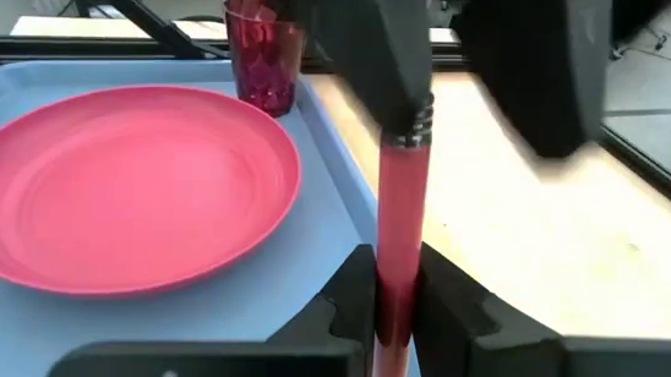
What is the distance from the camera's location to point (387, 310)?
0.287ft

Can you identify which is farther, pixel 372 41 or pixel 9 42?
pixel 9 42

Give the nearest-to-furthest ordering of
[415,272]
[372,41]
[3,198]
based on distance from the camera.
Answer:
[372,41] → [415,272] → [3,198]

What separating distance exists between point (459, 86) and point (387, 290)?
56.5 cm

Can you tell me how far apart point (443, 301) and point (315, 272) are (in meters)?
0.24

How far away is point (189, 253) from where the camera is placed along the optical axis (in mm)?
294

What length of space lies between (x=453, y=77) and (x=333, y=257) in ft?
1.37

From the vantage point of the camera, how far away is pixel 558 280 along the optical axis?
0.33m

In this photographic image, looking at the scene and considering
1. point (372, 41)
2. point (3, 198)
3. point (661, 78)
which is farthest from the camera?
point (661, 78)

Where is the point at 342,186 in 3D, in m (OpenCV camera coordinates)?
(0.007, -0.002, 0.373)

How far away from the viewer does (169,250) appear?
29.5cm

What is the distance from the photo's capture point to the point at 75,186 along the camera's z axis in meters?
0.33

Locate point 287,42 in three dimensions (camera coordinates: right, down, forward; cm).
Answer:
(-4.8, -14.7, 40.0)

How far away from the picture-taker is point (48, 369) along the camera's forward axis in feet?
0.75

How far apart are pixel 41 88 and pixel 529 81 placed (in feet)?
1.68

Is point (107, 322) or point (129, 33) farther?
point (129, 33)

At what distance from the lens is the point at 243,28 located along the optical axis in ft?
1.26

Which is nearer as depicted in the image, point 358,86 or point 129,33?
point 358,86

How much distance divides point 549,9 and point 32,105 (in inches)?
19.35

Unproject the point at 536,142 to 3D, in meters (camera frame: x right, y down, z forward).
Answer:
(0.036, -0.008, 0.070)

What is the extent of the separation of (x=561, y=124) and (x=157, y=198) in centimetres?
32.5

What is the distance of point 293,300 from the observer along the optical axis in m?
0.28

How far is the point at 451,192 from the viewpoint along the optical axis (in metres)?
0.40
